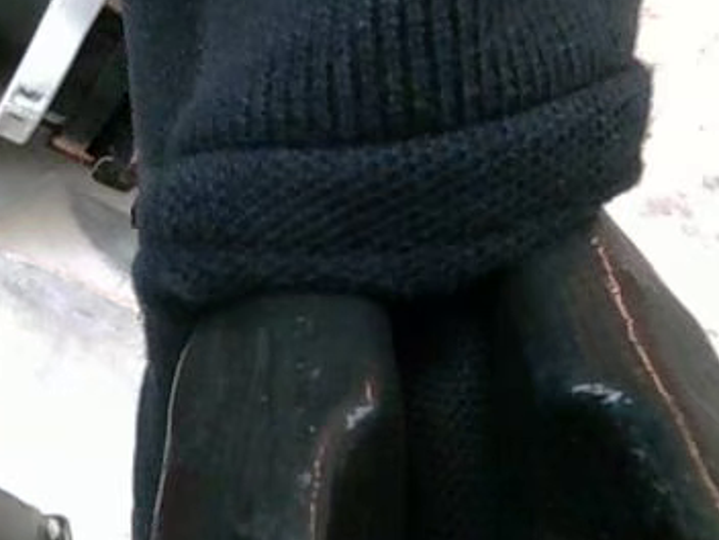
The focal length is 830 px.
more remote of point (x=39, y=389) and point (x=372, y=219): Point (x=39, y=389)
point (x=76, y=88) vs point (x=250, y=271) closest: Point (x=250, y=271)
measured depth of point (x=268, y=197): 62 mm
point (x=27, y=475) depth: 813 mm
point (x=37, y=201) depth: 940 mm
d(point (x=27, y=475), point (x=76, y=88)): 696 mm
